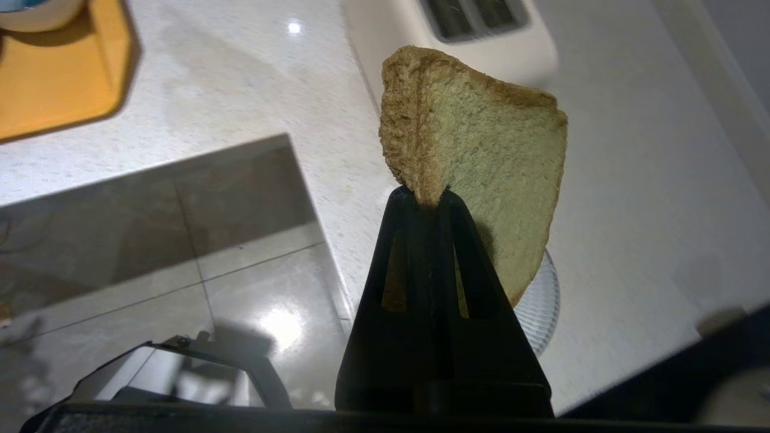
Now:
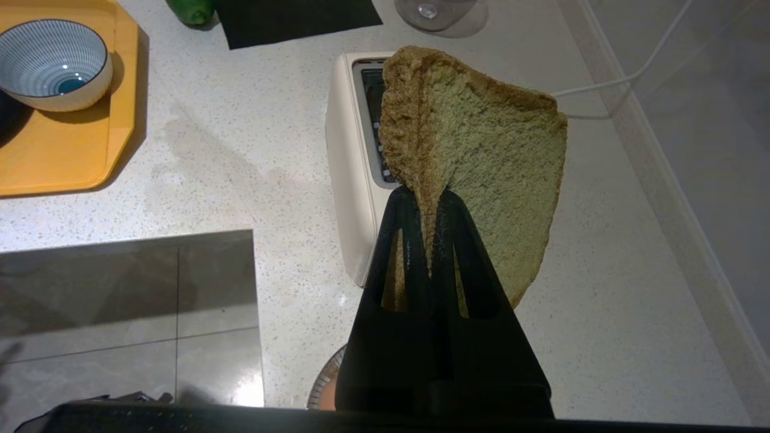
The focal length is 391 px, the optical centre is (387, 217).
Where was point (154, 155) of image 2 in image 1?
[160, 69]
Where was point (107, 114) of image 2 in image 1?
[91, 30]
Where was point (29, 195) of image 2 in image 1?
[39, 132]
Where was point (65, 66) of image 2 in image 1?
out of view
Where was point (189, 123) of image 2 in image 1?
[186, 28]
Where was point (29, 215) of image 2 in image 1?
[48, 154]
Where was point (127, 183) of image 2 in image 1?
[141, 104]
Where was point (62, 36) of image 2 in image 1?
out of view
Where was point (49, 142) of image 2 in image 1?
[36, 71]
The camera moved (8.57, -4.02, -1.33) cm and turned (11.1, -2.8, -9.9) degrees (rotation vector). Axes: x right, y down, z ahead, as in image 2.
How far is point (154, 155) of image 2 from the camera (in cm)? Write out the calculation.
Same point in image 1: (160, 69)
Lens distortion: small
With the camera's turn undone = (160, 69) rotated by (-11.1, 2.8, 9.9) degrees = (217, 121)
Disparity in x = 217 - 154 = 63 px
Pixels from centre = 217 - 387 = -170 px
Depth = (focal length × move right - pixels from centre × move ahead) / disparity = (391 × 8.57 - (-170) × (-1.33)) / 63 = (3350.87 - 226.1) / 63 = 3124.77 / 63 = 49.6 cm
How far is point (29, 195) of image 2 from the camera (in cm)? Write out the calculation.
Same point in image 1: (39, 132)
Lens distortion: small
With the camera's turn undone = (39, 132) rotated by (-11.1, 2.8, 9.9) degrees = (95, 158)
Disparity in x = 95 - 29 = 66 px
Pixels from centre = 95 - 387 = -292 px
Depth = (focal length × move right - pixels from centre × move ahead) / disparity = (391 × 8.57 - (-292) × (-1.33)) / 66 = (3350.87 - 388.36) / 66 = 2962.51 / 66 = 44.9 cm
